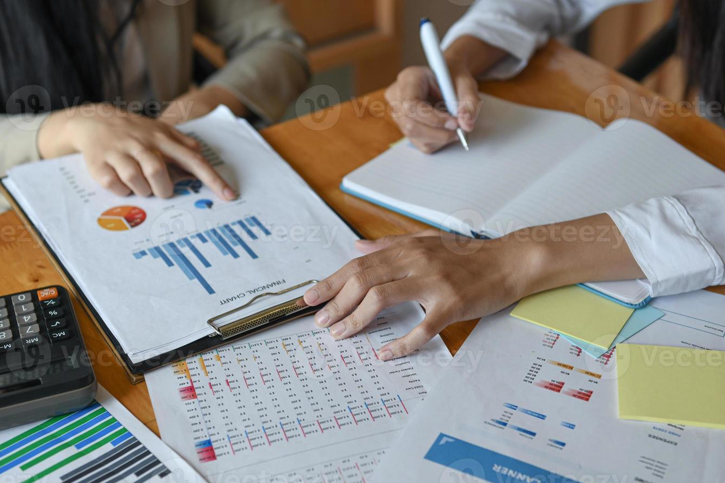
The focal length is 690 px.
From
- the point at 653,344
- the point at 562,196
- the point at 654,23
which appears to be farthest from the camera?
the point at 654,23

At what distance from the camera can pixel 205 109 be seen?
121cm

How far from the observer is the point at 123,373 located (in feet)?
2.04

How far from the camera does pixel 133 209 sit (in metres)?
0.82

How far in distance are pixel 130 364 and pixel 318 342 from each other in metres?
0.17

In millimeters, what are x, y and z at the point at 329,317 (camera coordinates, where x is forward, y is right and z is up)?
(664, -32, -73)

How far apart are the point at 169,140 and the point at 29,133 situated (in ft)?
0.86

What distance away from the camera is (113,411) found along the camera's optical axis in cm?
58

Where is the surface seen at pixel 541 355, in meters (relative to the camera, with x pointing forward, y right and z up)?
(0.64, 0.16, -0.10)

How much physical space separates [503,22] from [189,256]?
0.69 m

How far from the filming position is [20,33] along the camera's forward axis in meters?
1.14

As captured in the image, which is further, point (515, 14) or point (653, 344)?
point (515, 14)

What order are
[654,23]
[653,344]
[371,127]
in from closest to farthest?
[653,344]
[371,127]
[654,23]

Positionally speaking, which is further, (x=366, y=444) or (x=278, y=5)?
(x=278, y=5)

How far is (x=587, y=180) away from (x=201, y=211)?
47 centimetres

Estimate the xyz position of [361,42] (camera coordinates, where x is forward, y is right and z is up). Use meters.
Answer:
(2.64, 0.00, 0.76)

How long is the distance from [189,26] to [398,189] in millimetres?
784

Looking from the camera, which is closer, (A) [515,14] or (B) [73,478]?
(B) [73,478]

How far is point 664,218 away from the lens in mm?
727

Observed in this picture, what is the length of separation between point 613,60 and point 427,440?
264 centimetres

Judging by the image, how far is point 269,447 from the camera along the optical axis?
0.55 m

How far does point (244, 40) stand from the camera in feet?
4.90

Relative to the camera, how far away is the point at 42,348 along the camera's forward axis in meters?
0.60
